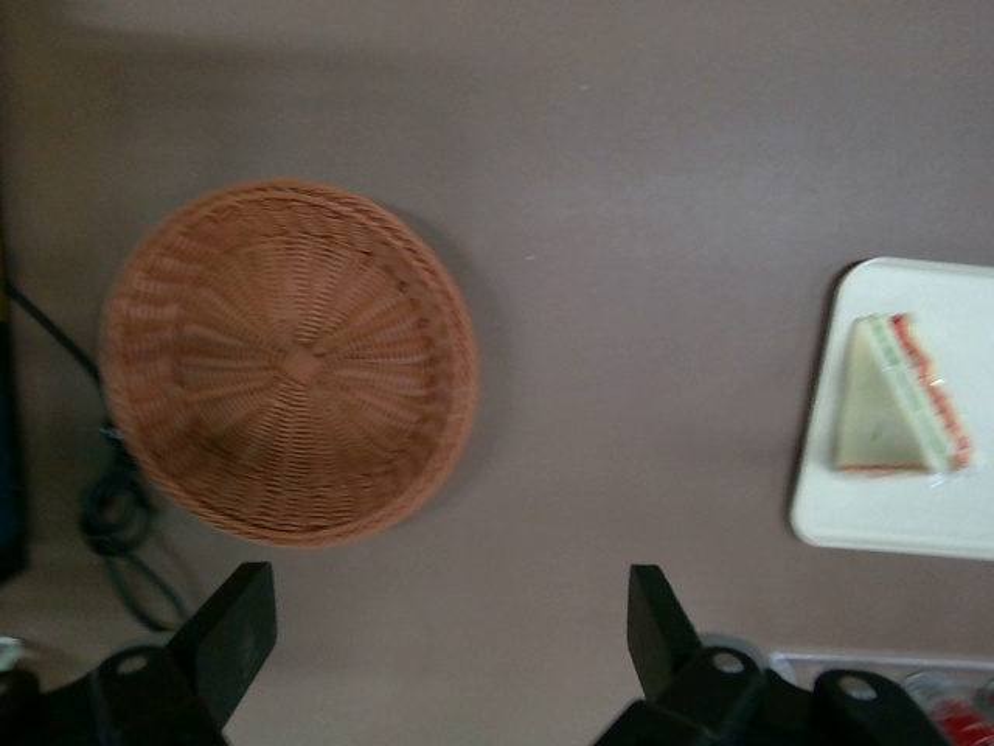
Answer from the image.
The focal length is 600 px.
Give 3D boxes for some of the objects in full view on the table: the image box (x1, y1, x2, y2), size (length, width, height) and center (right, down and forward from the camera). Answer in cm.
1. brown wicker basket: [101, 180, 478, 547], [28.4, 28.3, 5.9], [-16.2, -0.4, 50.0] cm

